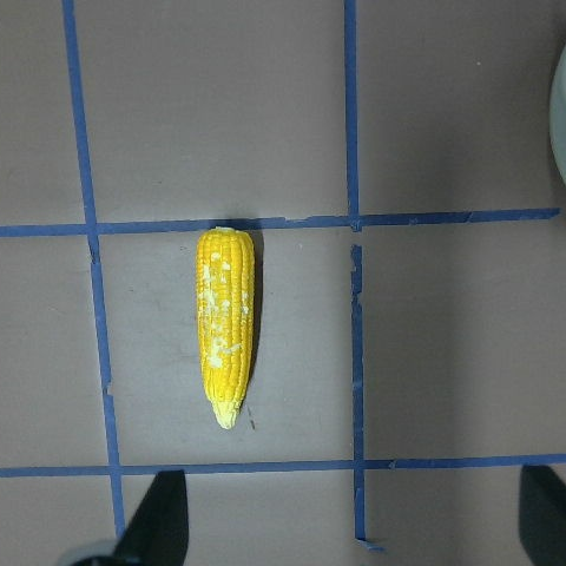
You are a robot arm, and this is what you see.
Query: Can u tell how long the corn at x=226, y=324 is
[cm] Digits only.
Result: 18.2
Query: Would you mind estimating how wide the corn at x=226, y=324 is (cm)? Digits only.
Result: 4.6
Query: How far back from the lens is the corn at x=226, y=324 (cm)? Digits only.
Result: 46.1
